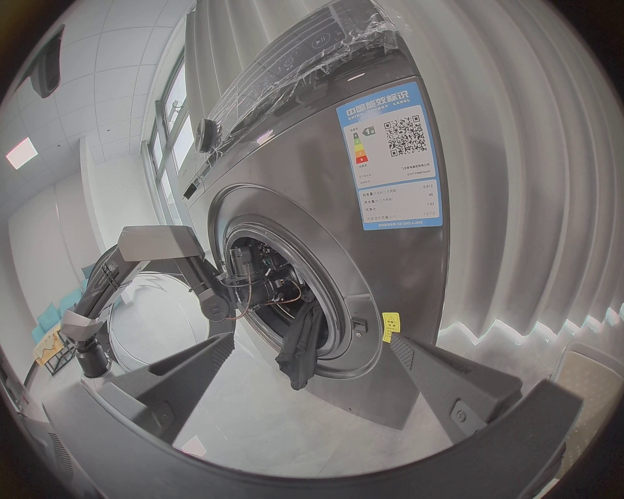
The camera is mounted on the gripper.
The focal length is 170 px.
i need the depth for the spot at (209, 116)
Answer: 21.5 cm
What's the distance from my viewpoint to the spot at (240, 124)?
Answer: 16.6 cm
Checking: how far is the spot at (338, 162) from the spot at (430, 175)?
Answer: 7.5 cm
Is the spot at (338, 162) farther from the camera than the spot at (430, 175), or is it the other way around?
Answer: The spot at (338, 162)
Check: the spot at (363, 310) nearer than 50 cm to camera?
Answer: Yes
